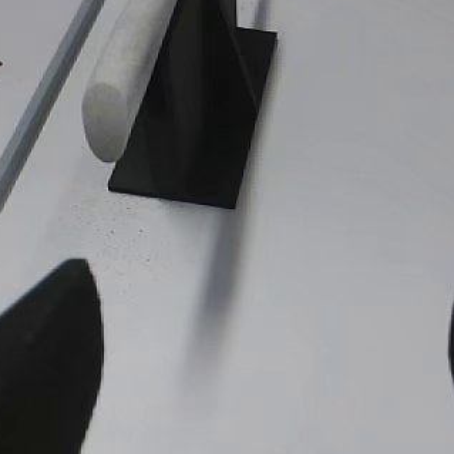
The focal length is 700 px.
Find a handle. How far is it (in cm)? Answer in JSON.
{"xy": [120, 78], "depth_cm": 27.5}
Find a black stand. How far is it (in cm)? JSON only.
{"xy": [189, 143], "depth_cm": 39.8}
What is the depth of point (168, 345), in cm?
35.9
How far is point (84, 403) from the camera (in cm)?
10.8
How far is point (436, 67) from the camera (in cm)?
49.1
